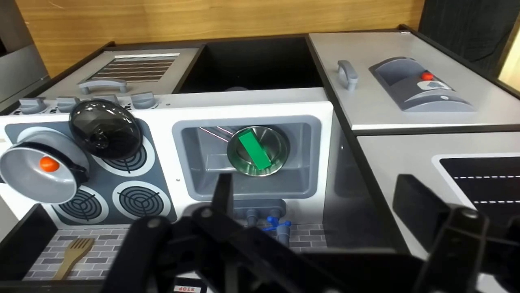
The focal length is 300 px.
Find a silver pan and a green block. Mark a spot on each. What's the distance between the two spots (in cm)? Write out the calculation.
Silver pan: pixel (280, 143), depth ≈ 59.9 cm
Green block: pixel (255, 150), depth ≈ 59.6 cm
Difference across the image ≈ 5.1 cm
Depth difference = 59.9 − 59.6 = 0.3 cm
Distance = √(difference across the image² + depth difference²) = √(5.1² + 0.3²) = 5.1 cm
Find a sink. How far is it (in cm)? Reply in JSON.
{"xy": [195, 171], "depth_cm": 58.8}
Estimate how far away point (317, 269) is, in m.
0.078
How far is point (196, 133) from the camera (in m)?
0.588
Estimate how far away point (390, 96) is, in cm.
47.2
